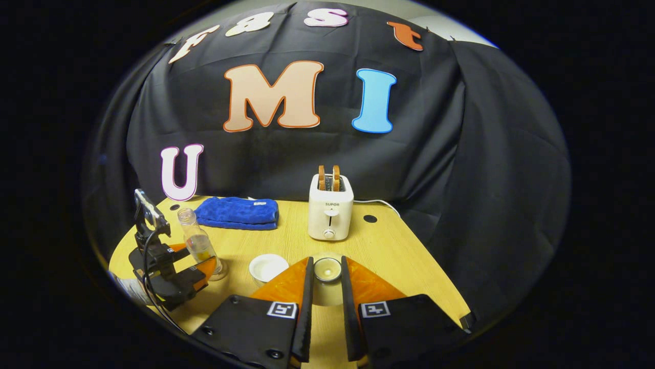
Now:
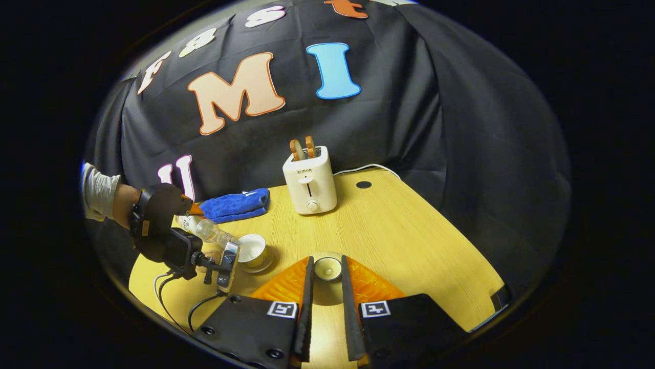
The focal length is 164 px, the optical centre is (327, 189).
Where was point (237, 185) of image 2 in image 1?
[242, 188]
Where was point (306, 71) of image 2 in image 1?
[350, 95]
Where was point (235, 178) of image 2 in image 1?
[242, 181]
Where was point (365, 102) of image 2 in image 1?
[392, 142]
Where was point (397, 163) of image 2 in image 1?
[400, 202]
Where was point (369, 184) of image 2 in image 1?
[375, 219]
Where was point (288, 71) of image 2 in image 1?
[333, 90]
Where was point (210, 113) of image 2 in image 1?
[240, 110]
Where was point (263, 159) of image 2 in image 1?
[278, 171]
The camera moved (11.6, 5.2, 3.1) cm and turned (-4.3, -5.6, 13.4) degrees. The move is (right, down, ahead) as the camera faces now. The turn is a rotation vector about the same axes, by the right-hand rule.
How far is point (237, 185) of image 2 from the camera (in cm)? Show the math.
Same point in image 1: (242, 188)
Lens distortion: too large to triangulate
Depth: about 69.0 cm
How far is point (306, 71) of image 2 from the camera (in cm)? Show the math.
Same point in image 1: (350, 95)
Lens distortion: too large to triangulate
Depth: about 46.5 cm
